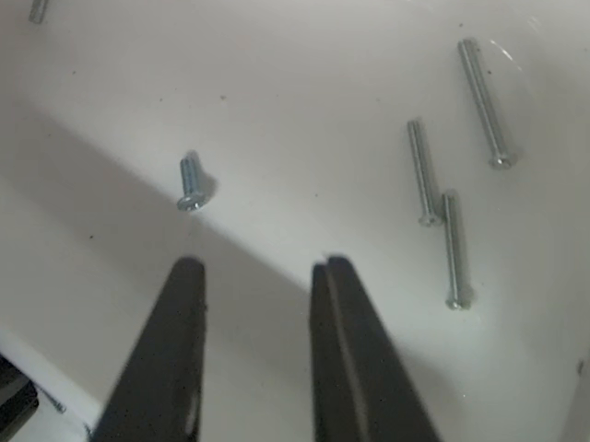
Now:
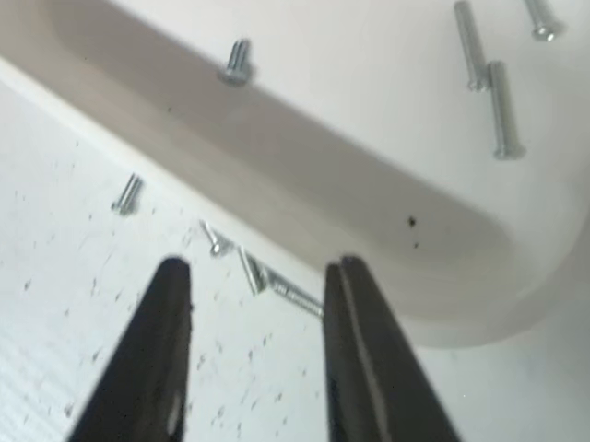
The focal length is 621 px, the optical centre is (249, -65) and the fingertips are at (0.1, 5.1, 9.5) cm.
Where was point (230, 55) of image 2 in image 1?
[175, 174]
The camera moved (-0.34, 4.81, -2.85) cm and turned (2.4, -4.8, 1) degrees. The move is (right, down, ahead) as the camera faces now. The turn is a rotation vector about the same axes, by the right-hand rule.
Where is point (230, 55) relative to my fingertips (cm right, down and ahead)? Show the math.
Match in image 1: (175, 174)
Lens distortion: small
Without the rotation = (175, 174) rotated by (-2.4, 4.8, -1) degrees = (231, 204)
Shift in y = 204 - 55 = 149 px
Pixels from centre = 204 - (-65) = 269 px
Depth = (focal length * move down - pixels from centre * move ahead) / shift = (621 * 4.81 - 269 * (-2.85)) / 149 = (2987.01 - (-766.65)) / 149 = 3753.66 / 149 = 25.2 cm
Right of the camera ≈ -0.8 cm
Down from the camera ≈ 4.6 cm
Offset = (right, down, depth) - fingertips = (-0.8, 4.6, 25.2) - (0.1, 5.1, 9.5) = (-0.9, -0.5, 15.7) cm
Between the fingers? no
